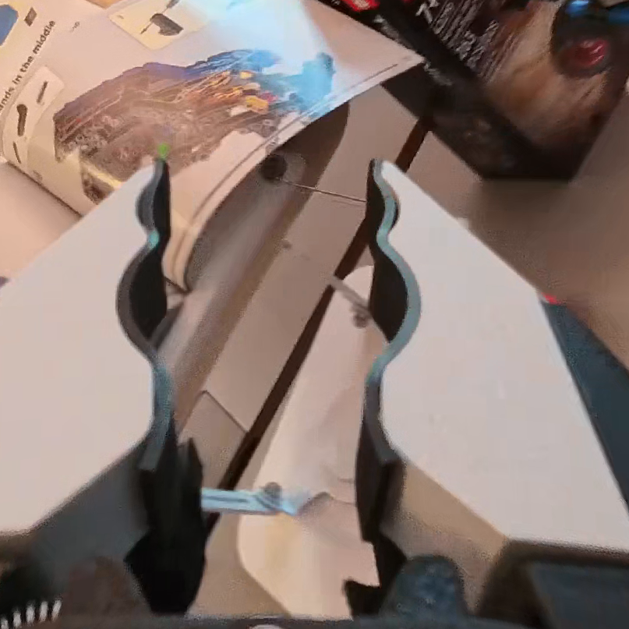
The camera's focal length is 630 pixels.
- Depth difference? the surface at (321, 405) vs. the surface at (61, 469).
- Taking the surface at (61, 469) as the reference, the surface at (321, 405) is farther away by 378 millimetres.
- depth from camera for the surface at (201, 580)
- Looking through the camera, the surface at (201, 580) is about 478 millimetres away.
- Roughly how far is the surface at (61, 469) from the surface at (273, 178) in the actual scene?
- The Euclidean distance from the surface at (61, 469) to the surface at (273, 178) measures 212 millimetres.
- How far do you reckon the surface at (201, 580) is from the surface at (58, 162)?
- The surface at (201, 580) and the surface at (58, 162) are 334 millimetres apart.
